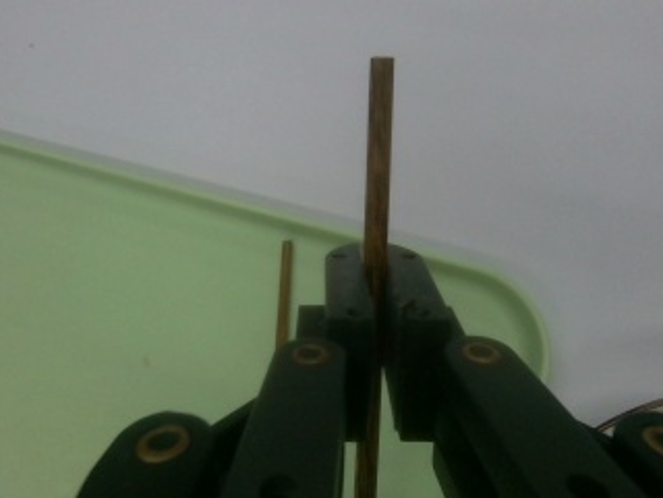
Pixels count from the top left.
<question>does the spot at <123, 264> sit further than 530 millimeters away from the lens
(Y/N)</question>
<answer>N</answer>
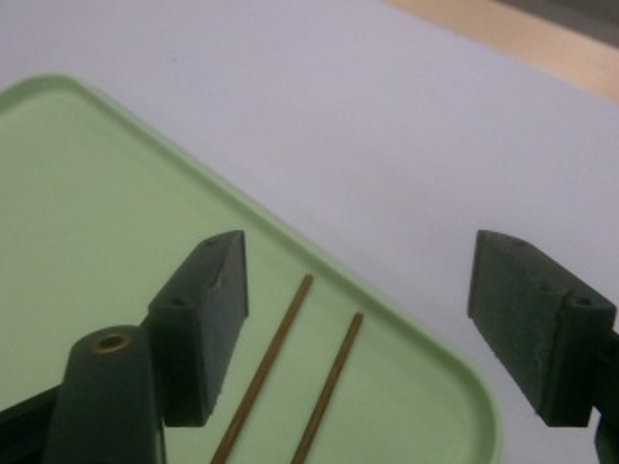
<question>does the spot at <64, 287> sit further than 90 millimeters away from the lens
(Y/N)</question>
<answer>Y</answer>
